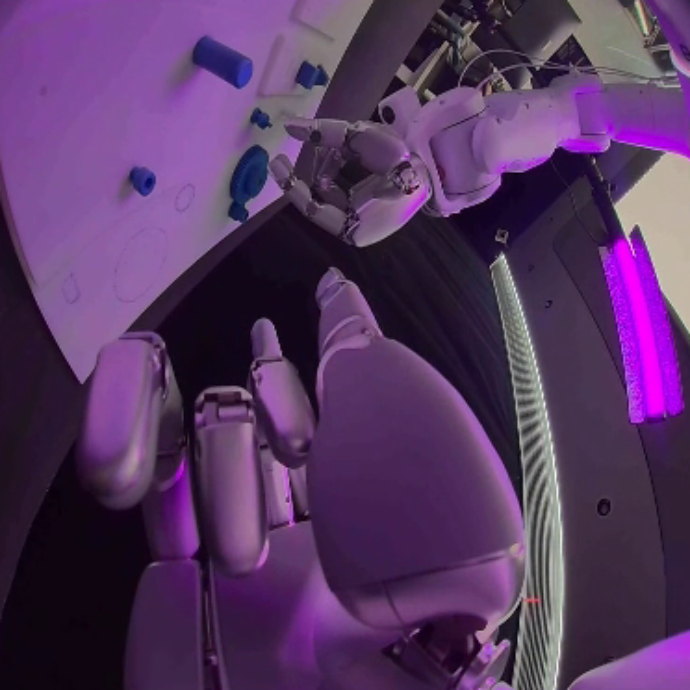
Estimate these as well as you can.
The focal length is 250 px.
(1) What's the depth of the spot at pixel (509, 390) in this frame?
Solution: ~73.8 in
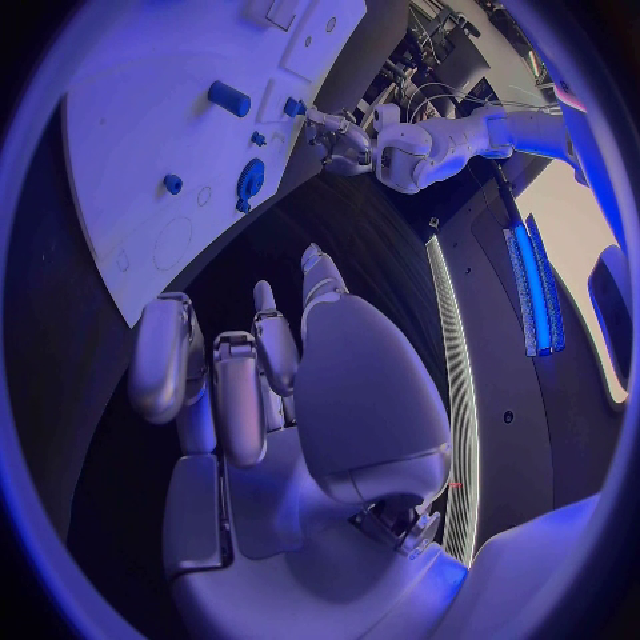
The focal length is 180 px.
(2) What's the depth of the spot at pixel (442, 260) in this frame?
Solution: ~95.4 in
